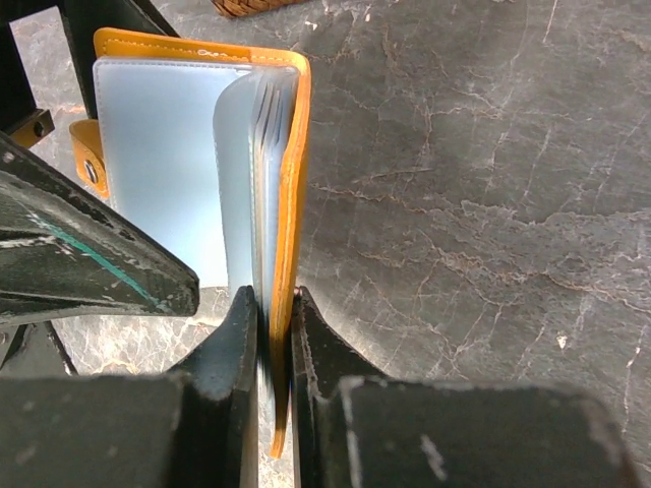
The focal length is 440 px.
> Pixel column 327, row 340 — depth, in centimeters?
About 10 centimeters.
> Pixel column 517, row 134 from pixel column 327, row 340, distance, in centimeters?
About 12 centimeters.
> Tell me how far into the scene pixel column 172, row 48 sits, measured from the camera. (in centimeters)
About 14 centimeters.
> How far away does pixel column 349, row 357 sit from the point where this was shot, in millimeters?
About 87 millimeters.
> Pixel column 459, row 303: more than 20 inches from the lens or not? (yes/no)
No.
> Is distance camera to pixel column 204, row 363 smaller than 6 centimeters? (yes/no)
No.
